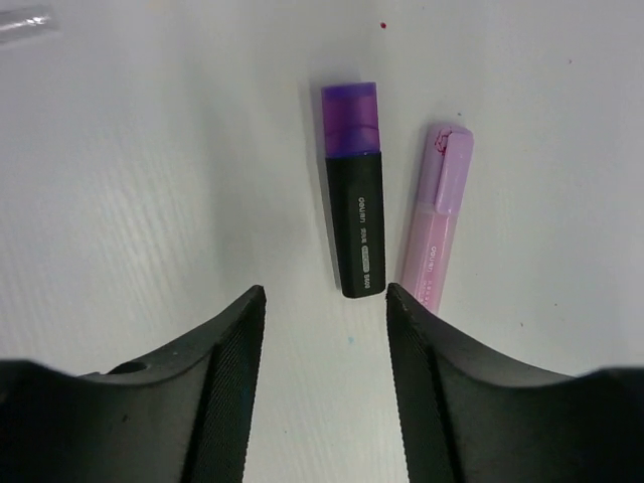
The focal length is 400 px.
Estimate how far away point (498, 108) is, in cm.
21.4
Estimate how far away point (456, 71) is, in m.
0.203
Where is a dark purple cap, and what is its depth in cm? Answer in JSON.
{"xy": [349, 105], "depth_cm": 17.9}
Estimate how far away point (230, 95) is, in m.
0.179
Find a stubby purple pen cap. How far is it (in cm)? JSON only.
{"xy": [450, 143], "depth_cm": 19.3}
